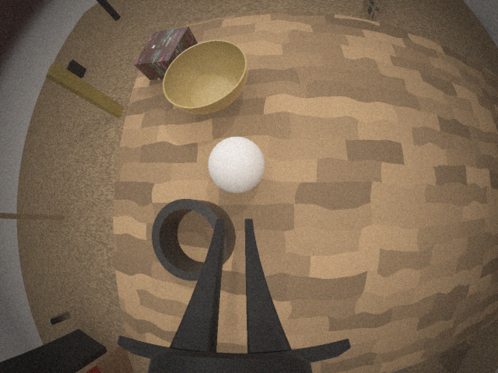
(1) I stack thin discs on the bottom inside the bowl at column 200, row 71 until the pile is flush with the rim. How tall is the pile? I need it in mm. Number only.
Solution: 50
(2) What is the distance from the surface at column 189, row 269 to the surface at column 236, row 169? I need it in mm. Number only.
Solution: 136
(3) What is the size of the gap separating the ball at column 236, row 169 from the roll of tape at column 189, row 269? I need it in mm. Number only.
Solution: 25
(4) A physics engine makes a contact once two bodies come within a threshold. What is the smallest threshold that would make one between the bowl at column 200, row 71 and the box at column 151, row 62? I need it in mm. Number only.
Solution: 9
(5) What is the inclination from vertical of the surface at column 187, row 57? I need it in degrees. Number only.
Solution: 9
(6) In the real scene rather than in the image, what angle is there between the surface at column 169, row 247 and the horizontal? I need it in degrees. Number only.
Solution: 90
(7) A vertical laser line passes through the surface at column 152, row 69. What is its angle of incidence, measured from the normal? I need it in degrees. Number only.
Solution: 90
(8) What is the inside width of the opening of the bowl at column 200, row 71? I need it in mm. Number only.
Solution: 120
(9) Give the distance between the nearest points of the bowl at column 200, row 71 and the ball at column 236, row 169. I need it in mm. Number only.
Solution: 47
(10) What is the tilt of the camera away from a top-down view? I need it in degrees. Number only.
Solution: 11
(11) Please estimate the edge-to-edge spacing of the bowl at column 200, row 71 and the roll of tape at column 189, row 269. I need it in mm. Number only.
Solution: 112
